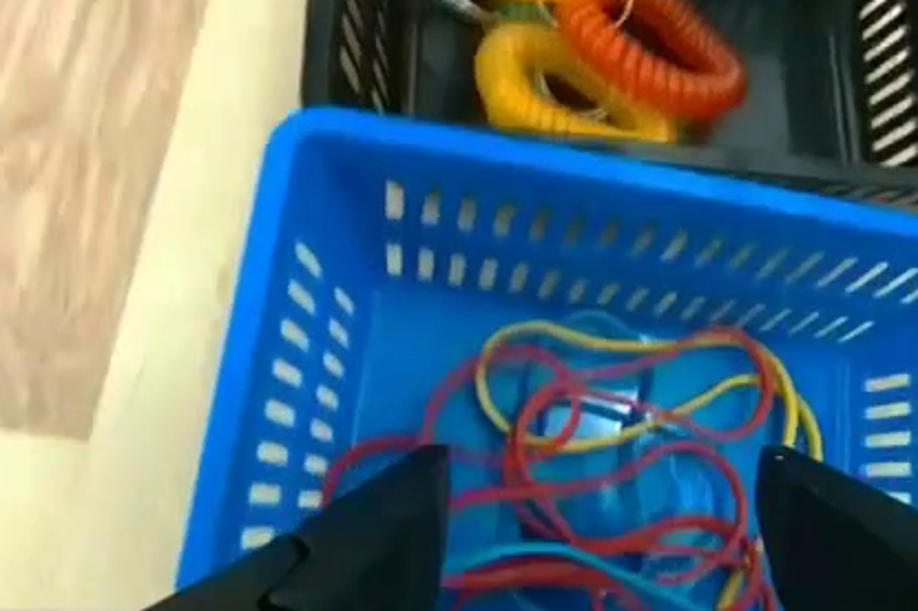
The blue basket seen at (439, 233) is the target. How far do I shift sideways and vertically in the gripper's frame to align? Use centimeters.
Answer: The in-plane displacement from the gripper axis to the blue basket seen at (439, 233) amounts to 3.0 centimeters to the left and 2.6 centimeters up.
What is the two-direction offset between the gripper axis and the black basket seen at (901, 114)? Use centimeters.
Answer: Move 8.7 centimeters to the right and 4.8 centimeters up.
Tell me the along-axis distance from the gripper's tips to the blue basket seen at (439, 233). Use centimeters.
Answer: About 4.9 centimeters along the axis.
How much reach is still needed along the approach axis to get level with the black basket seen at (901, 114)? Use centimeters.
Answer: Approx. 10.5 centimeters.
